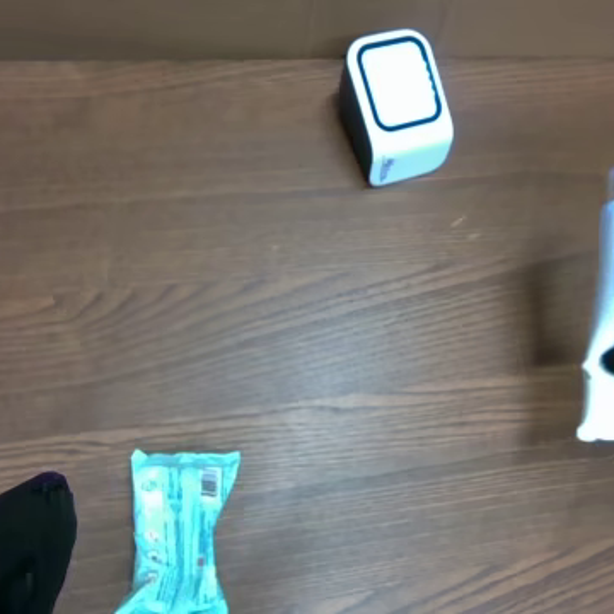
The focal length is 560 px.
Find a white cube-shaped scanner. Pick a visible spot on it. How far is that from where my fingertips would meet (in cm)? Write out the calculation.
Where the fingertips would meet: pixel (350, 504), depth ≈ 9.5 cm
White cube-shaped scanner: pixel (393, 104), depth ≈ 52.7 cm
Ahead = object depth - fingertip depth = 52.7 - 9.5 = 43.2 cm
Right of the fingertips ≈ 3.6 cm
Down from the fingertips ≈ -22.8 cm
Total distance = √(ahead² + right² + down²) = √(43.2² + 3.6² + (-22.8)²) = 49.0 cm
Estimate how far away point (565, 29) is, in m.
0.639
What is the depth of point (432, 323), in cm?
54.4
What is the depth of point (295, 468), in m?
0.481
